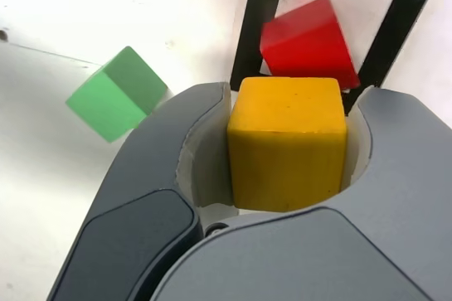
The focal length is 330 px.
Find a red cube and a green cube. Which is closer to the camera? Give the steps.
Red cube: pixel (302, 42), depth ≈ 16.1 cm
Green cube: pixel (123, 92), depth ≈ 19.1 cm
Depths: 16.1 < 19.1
Closer to the camera: red cube
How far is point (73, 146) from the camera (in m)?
0.278
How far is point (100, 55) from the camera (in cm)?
22.4
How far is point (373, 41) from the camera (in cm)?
19.5
